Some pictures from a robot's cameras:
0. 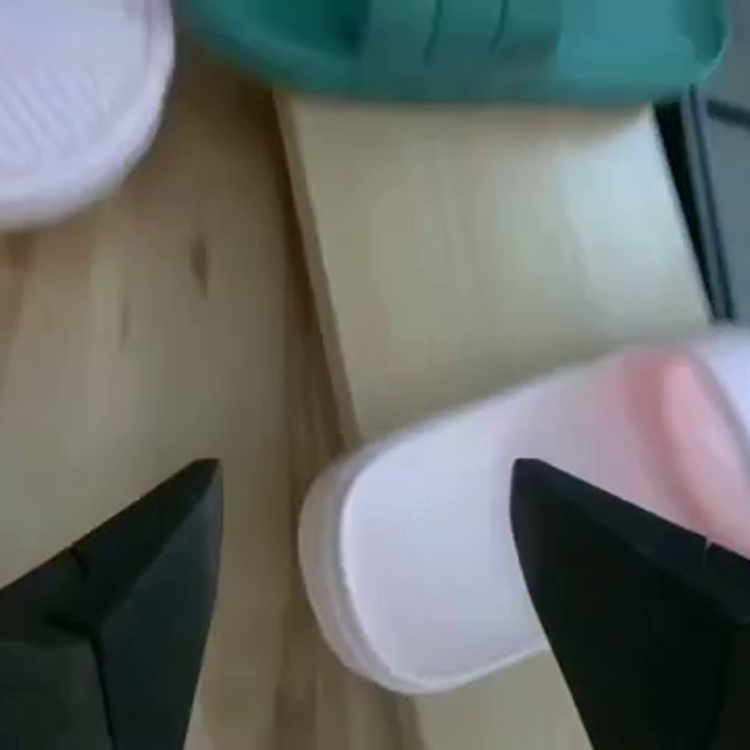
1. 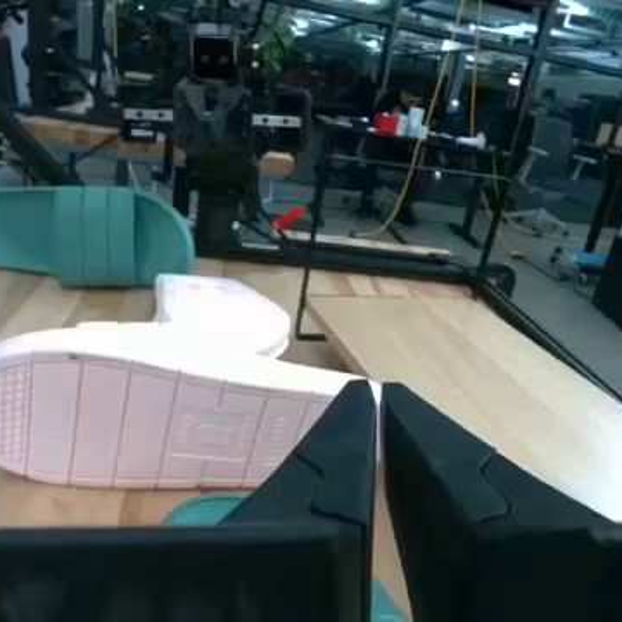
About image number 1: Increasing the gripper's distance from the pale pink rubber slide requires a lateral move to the right.
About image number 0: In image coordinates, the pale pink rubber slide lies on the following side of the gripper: right.
